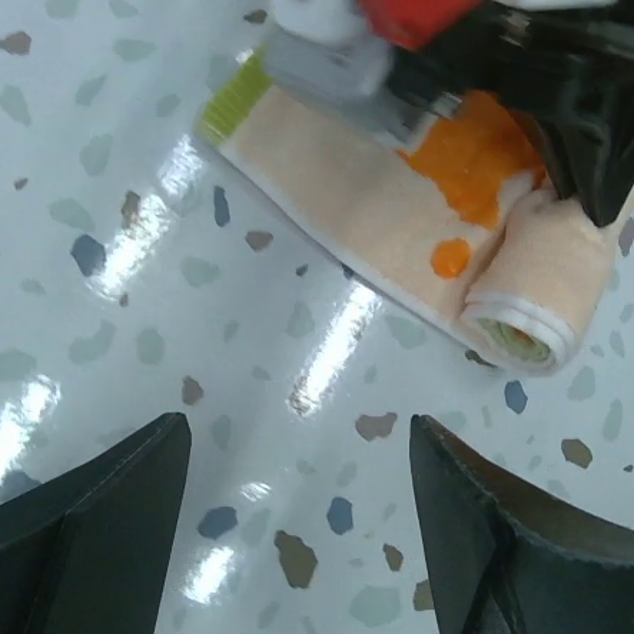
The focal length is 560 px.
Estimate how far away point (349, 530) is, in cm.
23.7
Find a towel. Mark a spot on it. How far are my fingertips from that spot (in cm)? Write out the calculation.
Where the fingertips would meet: at (297, 426), depth ≈ 14.8 cm
Towel: at (448, 222), depth ≈ 24.8 cm
Ahead = object depth - fingertip depth = 24.8 - 14.8 = 10.0 cm
Right of the fingertips ≈ 6.2 cm
Down from the fingertips ≈ -7.4 cm
Total distance = sqrt(ahead^2 + right^2 + down^2) = sqrt(10.0^2 + 6.2^2 + (-7.4)^2) = 13.9 cm
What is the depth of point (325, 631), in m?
0.23
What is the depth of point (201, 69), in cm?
22.4
